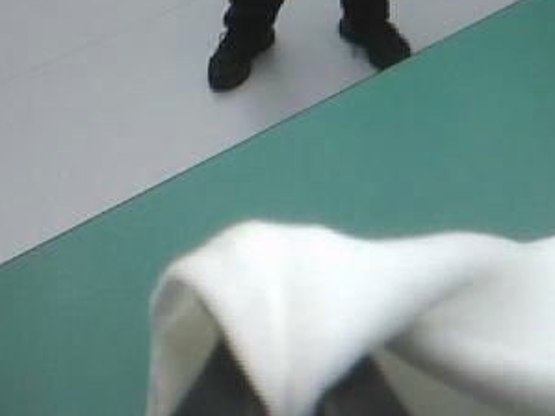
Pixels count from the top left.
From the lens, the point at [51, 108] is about 2096 mm away.
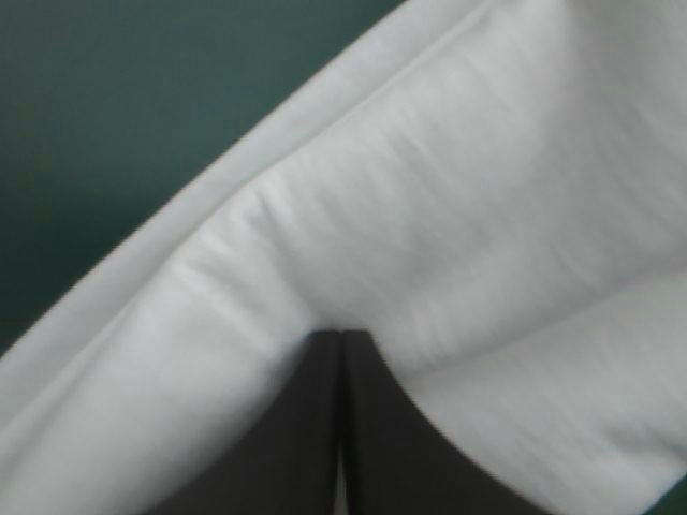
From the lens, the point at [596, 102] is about 129 mm away.
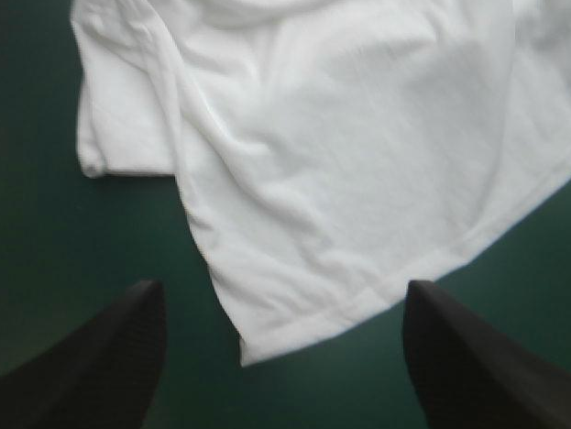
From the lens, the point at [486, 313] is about 340 mm away.
